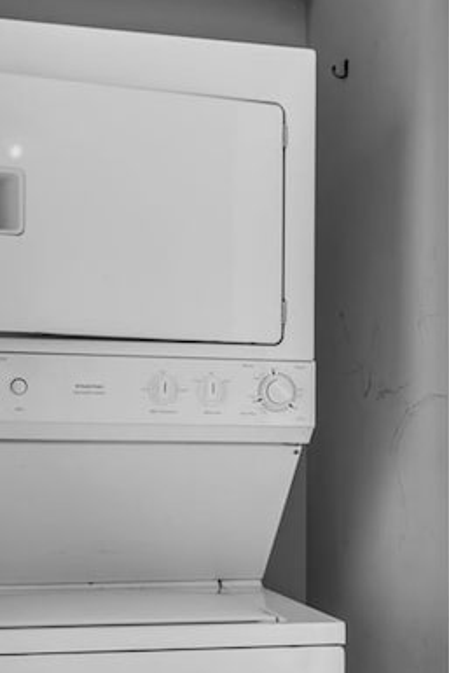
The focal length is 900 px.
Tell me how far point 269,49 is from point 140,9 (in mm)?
967

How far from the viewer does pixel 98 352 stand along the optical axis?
5.53 ft

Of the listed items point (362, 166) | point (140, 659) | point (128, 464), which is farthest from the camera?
point (362, 166)

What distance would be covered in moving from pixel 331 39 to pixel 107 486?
150cm

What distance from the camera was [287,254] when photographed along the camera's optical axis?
182 cm

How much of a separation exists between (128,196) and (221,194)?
0.18 metres

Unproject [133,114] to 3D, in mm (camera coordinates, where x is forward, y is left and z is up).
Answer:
(1750, 173, 400)

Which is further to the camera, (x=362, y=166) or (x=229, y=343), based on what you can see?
(x=362, y=166)

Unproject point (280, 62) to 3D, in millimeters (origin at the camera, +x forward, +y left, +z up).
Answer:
(1885, -101, 519)

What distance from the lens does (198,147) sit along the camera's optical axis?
1.77 meters

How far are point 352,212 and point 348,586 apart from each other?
961 millimetres

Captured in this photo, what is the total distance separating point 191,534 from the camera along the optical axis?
1841 mm

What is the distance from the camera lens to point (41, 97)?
5.61 ft

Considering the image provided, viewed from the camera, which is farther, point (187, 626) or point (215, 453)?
point (215, 453)

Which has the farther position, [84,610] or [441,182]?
[441,182]

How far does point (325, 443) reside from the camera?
2536mm

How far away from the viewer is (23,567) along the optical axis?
177cm

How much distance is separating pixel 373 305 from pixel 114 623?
3.68ft

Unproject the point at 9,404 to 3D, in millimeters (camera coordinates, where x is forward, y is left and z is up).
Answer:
(1624, 393, -125)

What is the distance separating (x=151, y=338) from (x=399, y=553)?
79 cm

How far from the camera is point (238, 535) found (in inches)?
73.9

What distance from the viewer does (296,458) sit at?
1845mm

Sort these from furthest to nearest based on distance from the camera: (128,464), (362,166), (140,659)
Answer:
(362,166)
(128,464)
(140,659)
